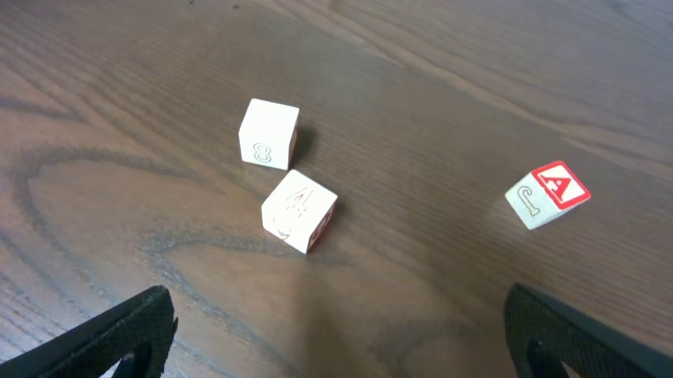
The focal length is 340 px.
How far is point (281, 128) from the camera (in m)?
0.199
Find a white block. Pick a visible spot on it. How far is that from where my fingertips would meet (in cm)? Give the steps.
Where the fingertips would meet: pixel (332, 312), depth: about 9.5 cm
White block: pixel (267, 132), depth: about 19.6 cm
Forward = object depth - fingertip depth = 19.6 - 9.5 = 10.1 cm
Right of the fingertips: about -3.8 cm
Down from the fingertips: about -6.6 cm
Straight-line distance = sqrt(forward^2 + right^2 + down^2) = sqrt(10.1^2 + (-3.8)^2 + (-6.6)^2) = 12.6 cm
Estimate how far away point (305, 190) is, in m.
0.181
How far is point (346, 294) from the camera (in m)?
0.188
